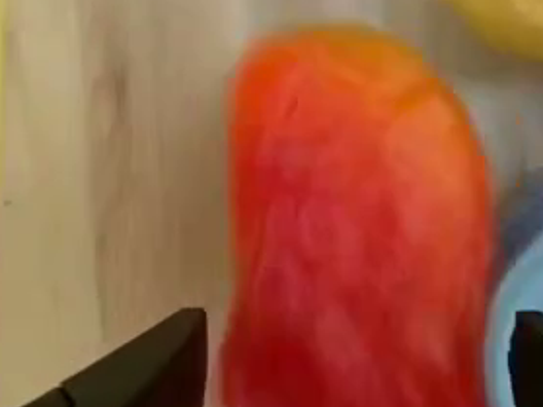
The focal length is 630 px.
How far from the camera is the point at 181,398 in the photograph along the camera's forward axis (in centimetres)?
8.9

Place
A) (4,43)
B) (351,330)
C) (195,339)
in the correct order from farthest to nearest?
(4,43), (351,330), (195,339)

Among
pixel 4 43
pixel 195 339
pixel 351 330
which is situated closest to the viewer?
pixel 195 339

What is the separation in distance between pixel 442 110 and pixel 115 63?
0.091 metres

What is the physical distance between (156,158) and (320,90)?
0.210ft

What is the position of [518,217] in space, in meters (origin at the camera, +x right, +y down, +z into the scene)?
(0.065, 0.004, 0.162)

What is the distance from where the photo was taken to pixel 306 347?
0.400ft

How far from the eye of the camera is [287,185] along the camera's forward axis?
0.124 m

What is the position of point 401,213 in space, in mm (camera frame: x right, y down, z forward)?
(25, 2, 121)

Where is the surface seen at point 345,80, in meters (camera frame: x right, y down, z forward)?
(0.015, -0.024, 0.125)

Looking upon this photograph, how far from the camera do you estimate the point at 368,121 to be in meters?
0.123

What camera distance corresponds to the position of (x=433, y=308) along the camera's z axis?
12.0 cm

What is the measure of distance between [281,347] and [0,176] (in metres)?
0.095

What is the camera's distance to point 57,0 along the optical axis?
170mm

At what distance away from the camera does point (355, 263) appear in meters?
0.121

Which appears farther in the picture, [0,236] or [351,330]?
[0,236]

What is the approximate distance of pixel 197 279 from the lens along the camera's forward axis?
0.574ft

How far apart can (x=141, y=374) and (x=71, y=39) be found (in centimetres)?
11.9

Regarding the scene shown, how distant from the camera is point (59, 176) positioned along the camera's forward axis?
0.565 ft

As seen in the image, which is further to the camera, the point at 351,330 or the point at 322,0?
the point at 322,0

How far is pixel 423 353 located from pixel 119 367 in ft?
0.207

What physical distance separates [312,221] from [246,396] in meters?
0.037
